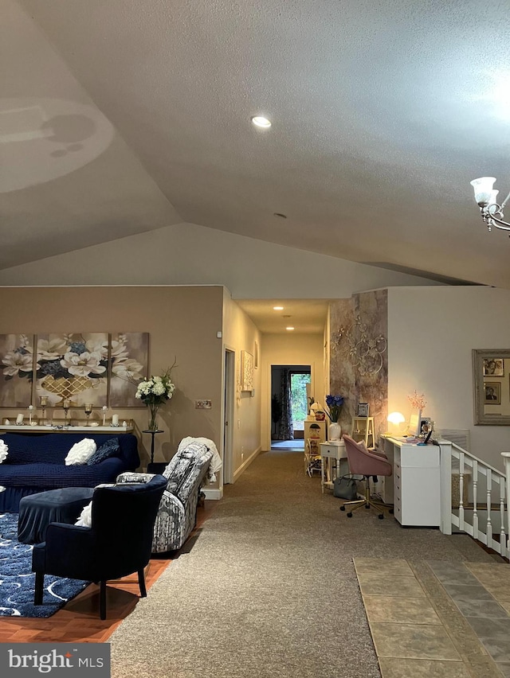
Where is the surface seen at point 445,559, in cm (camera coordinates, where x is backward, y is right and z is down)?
(-478, 163, 189)

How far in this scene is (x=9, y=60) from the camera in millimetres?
3869

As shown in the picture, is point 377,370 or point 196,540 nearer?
point 196,540

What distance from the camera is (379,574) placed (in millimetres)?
4268

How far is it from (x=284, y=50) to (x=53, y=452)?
5494mm

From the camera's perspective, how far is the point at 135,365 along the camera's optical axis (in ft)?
24.6

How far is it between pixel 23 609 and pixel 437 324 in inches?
228

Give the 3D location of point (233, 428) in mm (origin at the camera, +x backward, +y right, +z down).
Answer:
(-8561, -324, 1374)

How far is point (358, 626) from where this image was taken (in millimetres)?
3350

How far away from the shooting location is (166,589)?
398 cm

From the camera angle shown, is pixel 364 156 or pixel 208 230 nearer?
pixel 364 156

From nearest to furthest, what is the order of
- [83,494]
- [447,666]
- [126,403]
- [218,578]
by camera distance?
1. [447,666]
2. [218,578]
3. [83,494]
4. [126,403]

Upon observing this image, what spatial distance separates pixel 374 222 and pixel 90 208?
3.44 meters

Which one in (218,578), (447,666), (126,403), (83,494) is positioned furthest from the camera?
(126,403)

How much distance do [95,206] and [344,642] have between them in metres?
5.55

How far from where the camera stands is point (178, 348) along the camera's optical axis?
7.54m

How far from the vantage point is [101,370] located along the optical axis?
7488mm

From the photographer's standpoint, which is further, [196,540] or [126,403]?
[126,403]

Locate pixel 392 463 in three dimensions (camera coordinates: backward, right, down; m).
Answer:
(-7.17, 1.76, 1.60)

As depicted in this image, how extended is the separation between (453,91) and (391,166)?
129 centimetres

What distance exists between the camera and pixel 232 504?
22.7 feet

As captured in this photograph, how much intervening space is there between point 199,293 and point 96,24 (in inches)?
169

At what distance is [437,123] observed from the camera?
139 inches
